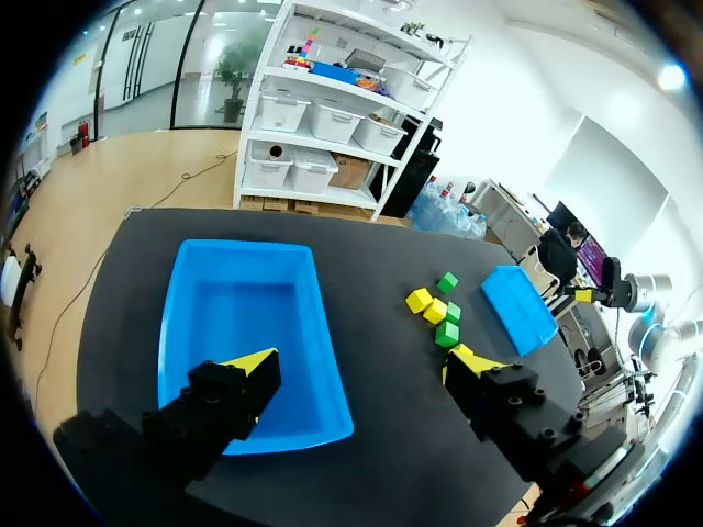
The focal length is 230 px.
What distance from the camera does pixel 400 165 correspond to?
154.3 centimetres

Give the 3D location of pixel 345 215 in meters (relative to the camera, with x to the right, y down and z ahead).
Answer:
(-0.131, -0.409, 1.763)

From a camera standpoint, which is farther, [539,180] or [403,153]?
[539,180]

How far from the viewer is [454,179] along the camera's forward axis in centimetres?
243.3

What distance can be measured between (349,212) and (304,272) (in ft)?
5.265

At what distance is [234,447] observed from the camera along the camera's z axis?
11.6cm

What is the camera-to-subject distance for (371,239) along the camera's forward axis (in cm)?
48.1

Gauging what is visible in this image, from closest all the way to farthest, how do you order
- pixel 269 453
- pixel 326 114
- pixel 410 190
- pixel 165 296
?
1. pixel 269 453
2. pixel 165 296
3. pixel 326 114
4. pixel 410 190

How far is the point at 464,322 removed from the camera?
0.426 meters

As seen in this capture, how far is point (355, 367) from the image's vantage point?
0.282m

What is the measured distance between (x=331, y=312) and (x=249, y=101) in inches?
50.26

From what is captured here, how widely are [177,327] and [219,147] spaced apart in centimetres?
236.3

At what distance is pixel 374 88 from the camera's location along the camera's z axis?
1149 mm

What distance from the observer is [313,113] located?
1.210m

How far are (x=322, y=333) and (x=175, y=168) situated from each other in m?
2.100

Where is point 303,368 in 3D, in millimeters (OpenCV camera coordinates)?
(-70, 120, 253)

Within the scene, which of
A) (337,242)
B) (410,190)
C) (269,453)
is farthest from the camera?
(410,190)

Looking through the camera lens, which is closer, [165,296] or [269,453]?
[269,453]

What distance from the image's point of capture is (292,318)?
0.291m

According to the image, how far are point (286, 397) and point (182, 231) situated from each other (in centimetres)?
30.8

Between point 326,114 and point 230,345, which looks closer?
point 230,345

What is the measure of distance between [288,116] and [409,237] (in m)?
1.122

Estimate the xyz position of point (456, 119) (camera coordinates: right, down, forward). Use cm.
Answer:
(96.1, -152.7, 186.3)
